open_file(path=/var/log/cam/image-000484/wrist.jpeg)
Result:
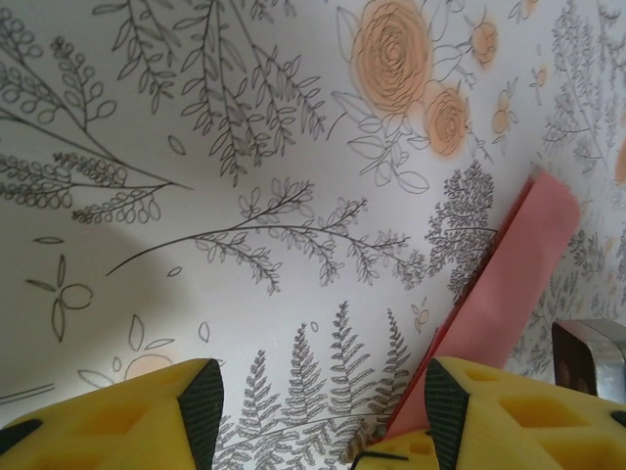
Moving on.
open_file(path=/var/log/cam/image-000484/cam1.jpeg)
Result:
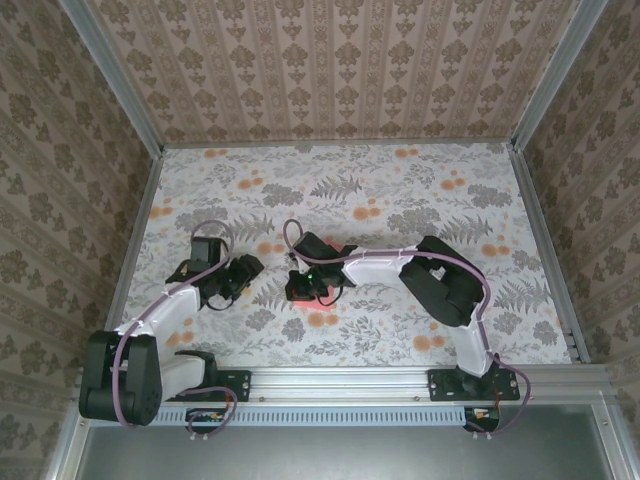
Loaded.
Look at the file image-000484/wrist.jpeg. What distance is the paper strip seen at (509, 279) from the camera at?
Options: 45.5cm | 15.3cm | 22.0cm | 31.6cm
22.0cm
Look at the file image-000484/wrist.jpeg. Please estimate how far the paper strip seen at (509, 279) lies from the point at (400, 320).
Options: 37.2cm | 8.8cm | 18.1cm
8.8cm
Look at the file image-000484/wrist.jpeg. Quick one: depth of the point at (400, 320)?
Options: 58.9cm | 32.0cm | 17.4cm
17.4cm
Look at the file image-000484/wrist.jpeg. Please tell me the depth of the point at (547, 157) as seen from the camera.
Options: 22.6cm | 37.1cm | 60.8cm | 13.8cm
22.6cm
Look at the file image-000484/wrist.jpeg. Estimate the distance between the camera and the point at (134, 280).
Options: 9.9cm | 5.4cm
9.9cm
